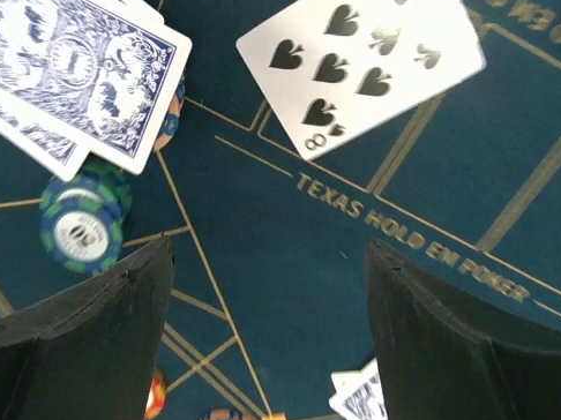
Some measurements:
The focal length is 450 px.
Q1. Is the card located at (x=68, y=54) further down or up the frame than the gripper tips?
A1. up

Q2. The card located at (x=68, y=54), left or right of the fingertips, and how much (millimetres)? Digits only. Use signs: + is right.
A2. -82

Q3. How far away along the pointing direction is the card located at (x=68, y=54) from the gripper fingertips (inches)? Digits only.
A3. 3.2

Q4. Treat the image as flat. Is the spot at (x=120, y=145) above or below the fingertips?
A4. above

